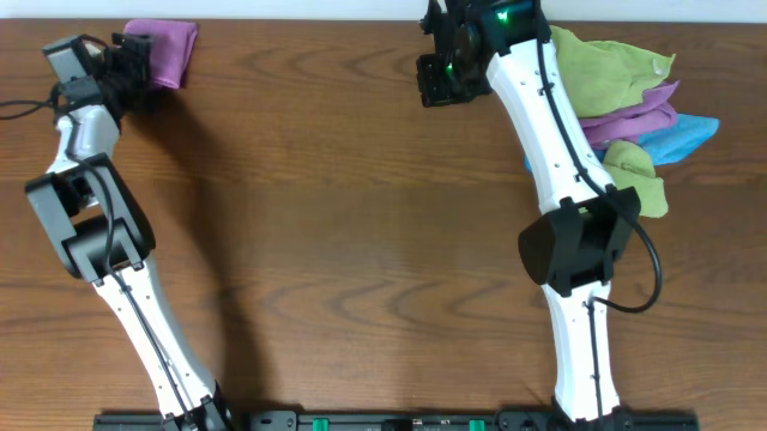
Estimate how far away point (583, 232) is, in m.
0.526
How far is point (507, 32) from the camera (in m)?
0.569
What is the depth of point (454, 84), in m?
0.718
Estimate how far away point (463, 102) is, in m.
0.775
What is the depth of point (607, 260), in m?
0.586
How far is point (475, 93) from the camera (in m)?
0.759
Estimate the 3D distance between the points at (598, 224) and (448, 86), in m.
0.273
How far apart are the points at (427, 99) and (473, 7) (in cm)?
14.2
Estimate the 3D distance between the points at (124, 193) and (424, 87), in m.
0.399
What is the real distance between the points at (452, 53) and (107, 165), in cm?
43.6
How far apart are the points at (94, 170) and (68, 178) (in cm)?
4.2
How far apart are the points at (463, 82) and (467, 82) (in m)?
0.007
